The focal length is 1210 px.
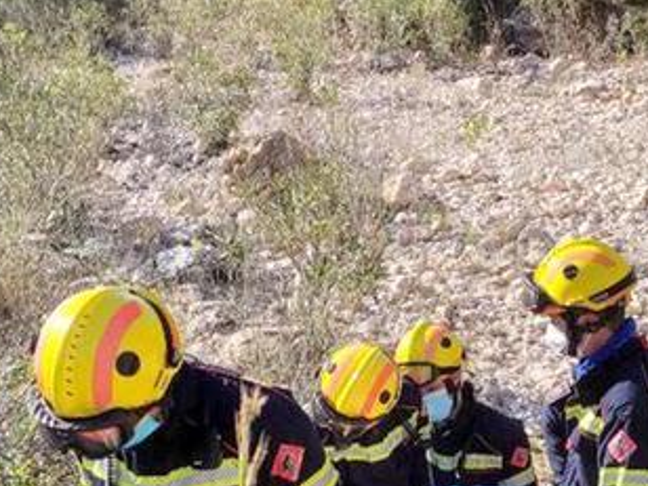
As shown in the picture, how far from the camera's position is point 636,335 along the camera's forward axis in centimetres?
324

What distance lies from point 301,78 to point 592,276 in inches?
305

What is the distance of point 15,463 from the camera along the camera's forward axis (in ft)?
11.2

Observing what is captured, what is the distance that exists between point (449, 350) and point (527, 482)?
509mm

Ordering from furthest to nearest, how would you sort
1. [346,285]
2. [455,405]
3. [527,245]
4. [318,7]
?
[318,7], [527,245], [346,285], [455,405]

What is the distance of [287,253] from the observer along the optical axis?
7464mm

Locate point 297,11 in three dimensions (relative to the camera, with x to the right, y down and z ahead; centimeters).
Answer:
(-24, -212, 1136)

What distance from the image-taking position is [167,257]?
7.89 meters

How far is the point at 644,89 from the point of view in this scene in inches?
453

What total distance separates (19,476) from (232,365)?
277 cm

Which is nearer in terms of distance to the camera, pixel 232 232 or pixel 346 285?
pixel 346 285

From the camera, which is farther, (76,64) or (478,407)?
(76,64)

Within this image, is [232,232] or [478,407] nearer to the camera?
[478,407]

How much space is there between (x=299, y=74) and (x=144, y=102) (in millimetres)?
1561

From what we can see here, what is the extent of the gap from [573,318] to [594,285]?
11 centimetres

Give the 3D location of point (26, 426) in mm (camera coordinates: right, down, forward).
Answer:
(-913, 562, 3664)

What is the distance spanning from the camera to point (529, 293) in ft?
10.9

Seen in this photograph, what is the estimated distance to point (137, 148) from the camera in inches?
418

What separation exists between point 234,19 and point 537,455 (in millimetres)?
8080

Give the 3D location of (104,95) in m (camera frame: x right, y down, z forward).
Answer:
(-1.62, -1.07, 9.02)

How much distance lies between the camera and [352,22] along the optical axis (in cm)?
1429

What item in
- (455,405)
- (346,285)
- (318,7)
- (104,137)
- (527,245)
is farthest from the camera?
(318,7)

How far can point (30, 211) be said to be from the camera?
794 centimetres
